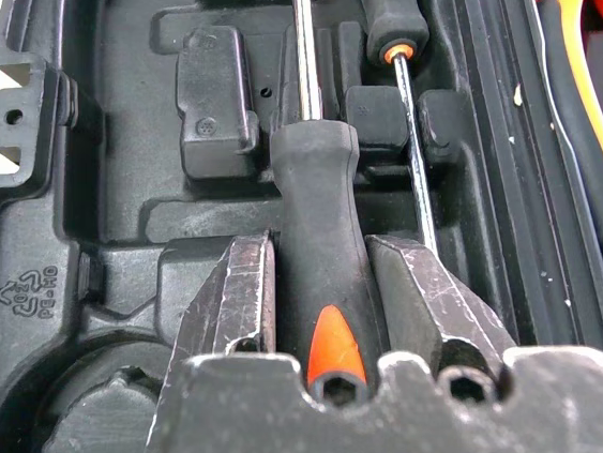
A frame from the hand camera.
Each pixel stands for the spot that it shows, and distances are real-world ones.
Input: How far is the point at (562, 257) away from the point at (392, 154)?
Output: ~5.2 centimeters
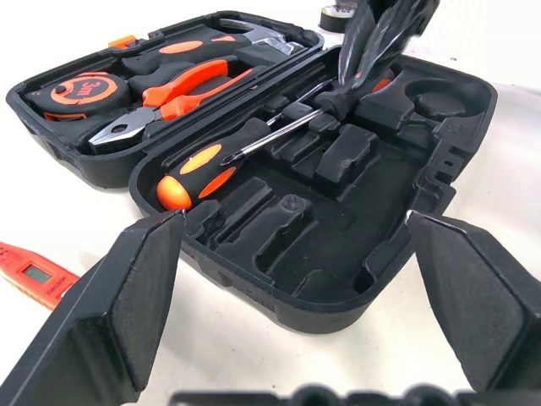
Input: How far is the point at (520, 174) away from the point at (208, 65)?
Output: ~23.6 centimeters
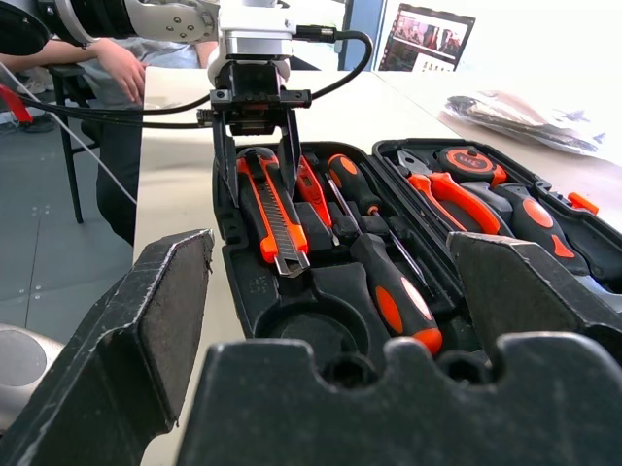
Input: How far is the point at (527, 248) away from the point at (420, 203)?
Output: ~22.2 centimeters
